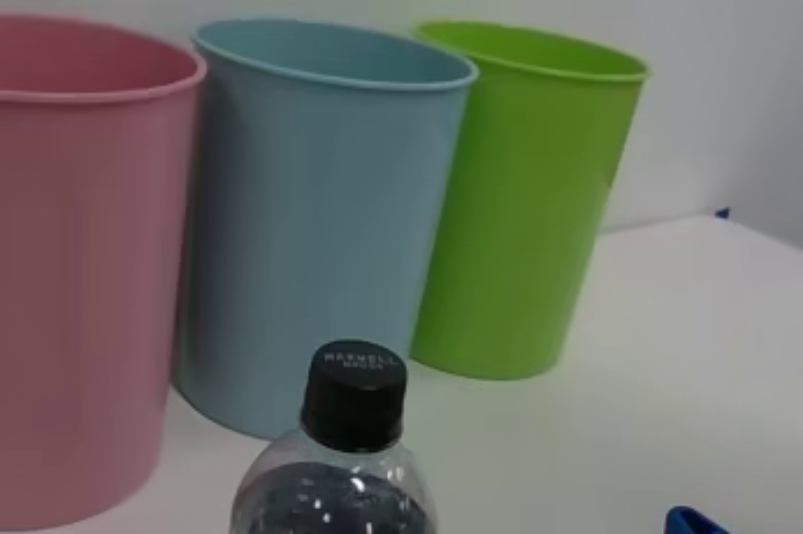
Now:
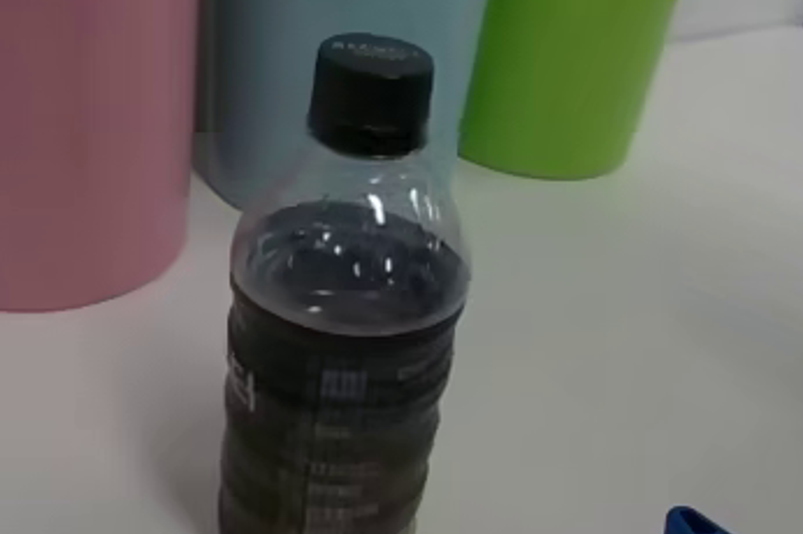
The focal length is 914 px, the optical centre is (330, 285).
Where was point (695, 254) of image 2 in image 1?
[626, 453]
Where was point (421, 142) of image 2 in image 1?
[395, 437]
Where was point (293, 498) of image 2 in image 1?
out of view
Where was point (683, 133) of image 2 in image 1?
[610, 328]
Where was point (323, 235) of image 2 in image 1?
[314, 505]
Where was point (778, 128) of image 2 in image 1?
[695, 321]
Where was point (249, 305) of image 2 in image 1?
out of view
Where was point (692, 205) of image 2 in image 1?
[622, 403]
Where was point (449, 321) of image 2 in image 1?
out of view
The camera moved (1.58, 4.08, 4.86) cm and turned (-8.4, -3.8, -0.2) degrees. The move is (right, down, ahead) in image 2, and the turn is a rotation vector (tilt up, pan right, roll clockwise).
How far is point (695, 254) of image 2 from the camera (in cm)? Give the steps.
Same point in image 1: (626, 453)
Lens distortion: small
With the camera's turn undone = (626, 453) rotated by (8.4, 3.8, 0.2) degrees = (689, 321)
Shift in y = 321 − 254 = 67 px
Pixels from centre = 321 − 285 = 36 px
Depth = (focal length × move down − pixels from centre × move ahead) ÷ shift = (914 × 4.08 − 36 × 4.86) ÷ 67 = (3729.12 − 174.96) ÷ 67 = 3554.16 ÷ 67 = 53.0 cm
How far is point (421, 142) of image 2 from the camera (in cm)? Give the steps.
Same point in image 1: (395, 437)
Lens distortion: small
With the camera's turn undone = (395, 437) rotated by (8.4, 3.8, 0.2) degrees = (455, 302)
Shift in y = 302 − 142 = 160 px
Pixels from centre = 302 − 285 = 17 px
Depth = (focal length × move down − pixels from centre × move ahead) ÷ shift = (914 × 4.08 − 17 × 4.86) ÷ 160 = (3729.12 − 82.62) ÷ 160 = 3646.5 ÷ 160 = 22.8 cm
